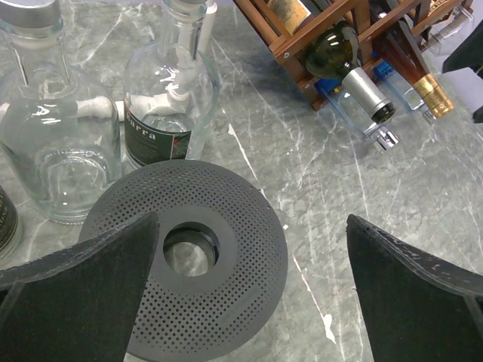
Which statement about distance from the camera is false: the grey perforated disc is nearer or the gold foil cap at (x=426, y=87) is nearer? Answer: the gold foil cap is nearer
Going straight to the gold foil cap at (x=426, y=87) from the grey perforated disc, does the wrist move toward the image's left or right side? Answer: right
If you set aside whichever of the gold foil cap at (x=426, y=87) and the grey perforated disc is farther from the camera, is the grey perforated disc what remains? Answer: yes
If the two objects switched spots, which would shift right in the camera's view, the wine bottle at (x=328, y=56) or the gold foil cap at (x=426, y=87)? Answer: the wine bottle
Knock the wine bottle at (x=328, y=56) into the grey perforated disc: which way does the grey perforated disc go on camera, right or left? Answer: left
